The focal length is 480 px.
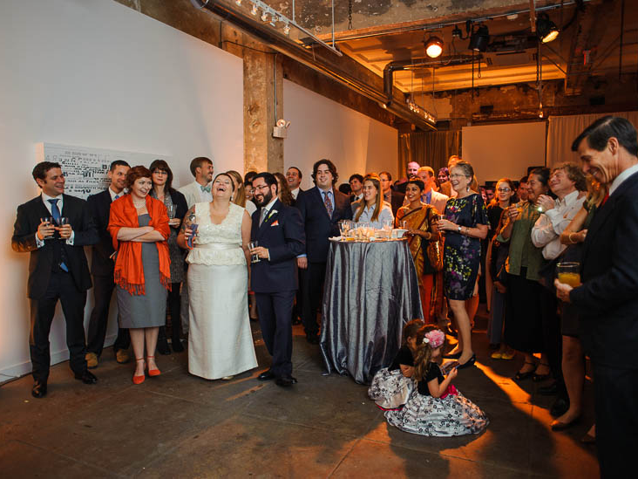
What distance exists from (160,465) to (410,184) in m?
3.24

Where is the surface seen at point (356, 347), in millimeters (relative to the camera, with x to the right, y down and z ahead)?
(292, 831, 3699)

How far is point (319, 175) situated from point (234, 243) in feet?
5.00

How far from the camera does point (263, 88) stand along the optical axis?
22.6 ft

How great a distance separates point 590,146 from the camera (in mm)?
1834

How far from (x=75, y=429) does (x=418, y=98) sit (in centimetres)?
1351

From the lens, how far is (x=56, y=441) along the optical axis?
2807 mm

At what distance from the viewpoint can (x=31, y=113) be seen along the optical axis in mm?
3989

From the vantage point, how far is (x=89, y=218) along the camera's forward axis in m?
3.74

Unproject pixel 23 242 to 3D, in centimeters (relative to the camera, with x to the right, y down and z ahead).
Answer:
(-209, 2, 339)

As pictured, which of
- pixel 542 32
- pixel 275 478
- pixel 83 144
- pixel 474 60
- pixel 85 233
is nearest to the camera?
pixel 275 478

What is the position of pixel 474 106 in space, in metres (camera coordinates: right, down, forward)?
(4.40, -3.77, 13.62)

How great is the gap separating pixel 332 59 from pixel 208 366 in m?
5.60

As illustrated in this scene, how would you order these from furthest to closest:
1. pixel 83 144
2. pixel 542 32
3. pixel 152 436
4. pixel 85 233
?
pixel 542 32, pixel 83 144, pixel 85 233, pixel 152 436

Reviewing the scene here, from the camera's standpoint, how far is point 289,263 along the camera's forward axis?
3700mm

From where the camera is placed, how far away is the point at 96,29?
452 cm

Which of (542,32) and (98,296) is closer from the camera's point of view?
(98,296)

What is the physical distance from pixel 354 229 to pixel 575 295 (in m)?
2.17

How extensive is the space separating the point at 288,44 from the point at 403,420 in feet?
15.0

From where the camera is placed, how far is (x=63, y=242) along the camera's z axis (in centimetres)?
349

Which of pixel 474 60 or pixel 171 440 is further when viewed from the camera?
pixel 474 60

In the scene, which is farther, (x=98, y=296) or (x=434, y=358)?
(x=98, y=296)

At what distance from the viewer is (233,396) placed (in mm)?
3473
